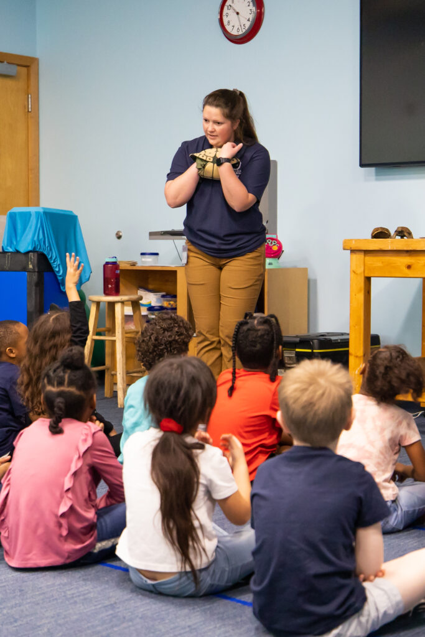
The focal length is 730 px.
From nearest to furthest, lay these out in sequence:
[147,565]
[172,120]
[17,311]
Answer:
[147,565], [17,311], [172,120]

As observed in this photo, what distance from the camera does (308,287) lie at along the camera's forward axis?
3975 millimetres

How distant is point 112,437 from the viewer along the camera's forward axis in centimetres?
240

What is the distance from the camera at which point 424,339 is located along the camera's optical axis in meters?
3.58

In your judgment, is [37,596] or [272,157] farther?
[272,157]

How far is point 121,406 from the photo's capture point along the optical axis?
361 centimetres

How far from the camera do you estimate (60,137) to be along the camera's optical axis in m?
5.16

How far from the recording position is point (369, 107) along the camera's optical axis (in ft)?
11.9

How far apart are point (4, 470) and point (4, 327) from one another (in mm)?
460

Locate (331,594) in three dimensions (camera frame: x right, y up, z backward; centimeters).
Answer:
(20, -47, -124)

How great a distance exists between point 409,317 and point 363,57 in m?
1.32

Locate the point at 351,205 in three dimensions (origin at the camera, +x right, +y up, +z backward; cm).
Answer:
(73, 59, -379)

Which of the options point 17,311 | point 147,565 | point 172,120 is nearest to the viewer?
point 147,565

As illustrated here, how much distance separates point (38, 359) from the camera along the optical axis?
212 cm

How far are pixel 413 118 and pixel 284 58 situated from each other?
88 cm

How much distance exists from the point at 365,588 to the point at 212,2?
3780 mm

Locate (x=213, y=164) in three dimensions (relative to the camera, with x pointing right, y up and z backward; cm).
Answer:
(0, 56, -262)

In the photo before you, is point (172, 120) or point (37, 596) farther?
point (172, 120)

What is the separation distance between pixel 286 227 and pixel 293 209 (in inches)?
4.3

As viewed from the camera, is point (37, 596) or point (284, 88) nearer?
point (37, 596)

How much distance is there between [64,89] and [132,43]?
0.68 m

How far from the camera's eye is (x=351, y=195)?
12.4ft

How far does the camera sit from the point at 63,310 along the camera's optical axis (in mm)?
2484
